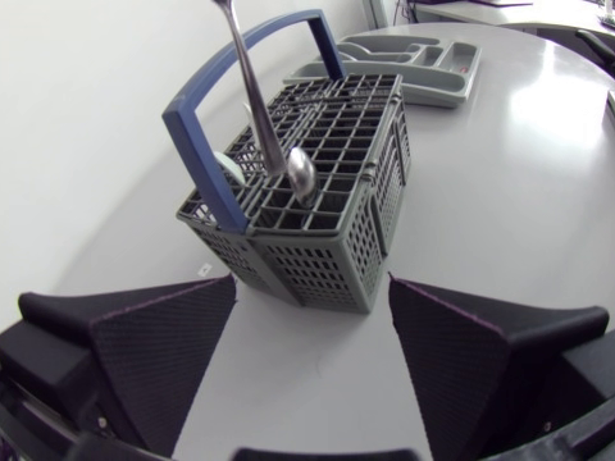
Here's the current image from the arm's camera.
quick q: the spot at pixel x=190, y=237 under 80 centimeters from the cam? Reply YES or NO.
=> YES
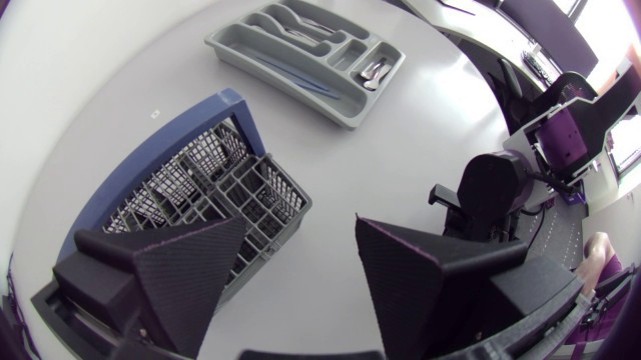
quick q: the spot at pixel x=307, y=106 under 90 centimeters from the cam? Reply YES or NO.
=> YES
